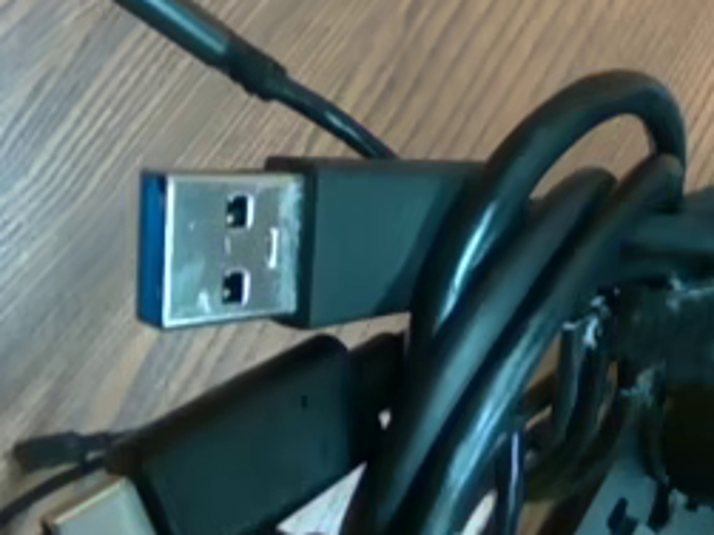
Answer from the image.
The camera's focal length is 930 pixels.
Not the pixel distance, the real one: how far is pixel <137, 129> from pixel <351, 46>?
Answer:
Roughly 0.103 m.
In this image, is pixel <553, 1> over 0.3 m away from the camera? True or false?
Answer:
True.
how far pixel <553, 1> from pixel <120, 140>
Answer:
Roughly 0.226 m.
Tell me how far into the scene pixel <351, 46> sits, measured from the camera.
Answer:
Roughly 0.412 m.
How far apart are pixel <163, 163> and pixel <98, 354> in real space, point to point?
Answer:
Roughly 0.080 m.
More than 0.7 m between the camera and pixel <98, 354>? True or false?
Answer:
False.
